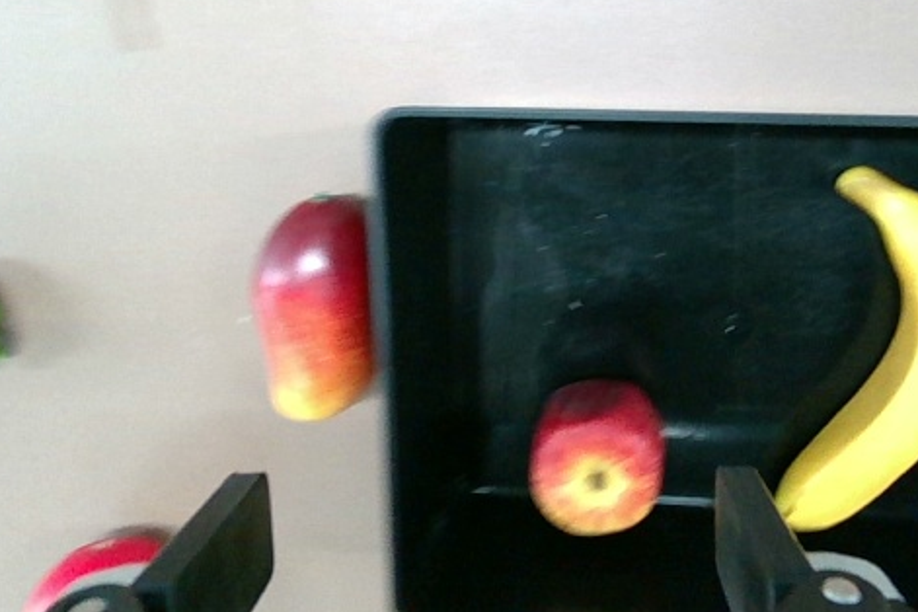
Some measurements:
Query: How wide is the apple near column 599, row 445, for grasping purposes?
(A) 9.4 centimetres
(B) 6.3 centimetres
(C) 13.9 centimetres
(D) 20.6 centimetres
Result: B
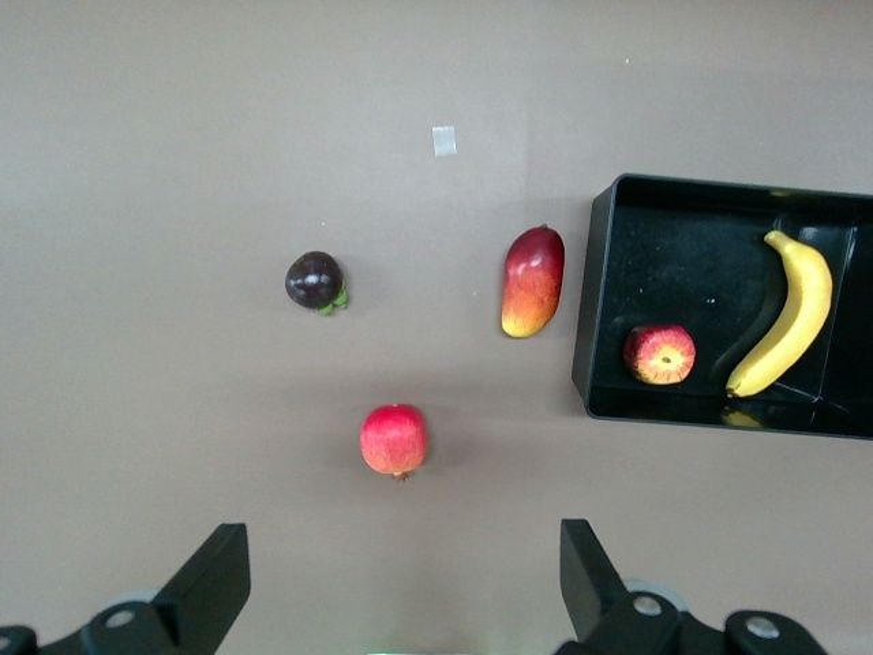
Query: How wide is the elongated red-and-yellow fruit near column 535, row 258, for grasping purposes?
(A) 15.8 centimetres
(B) 6.0 centimetres
(C) 3.7 centimetres
(D) 9.7 centimetres
Result: B
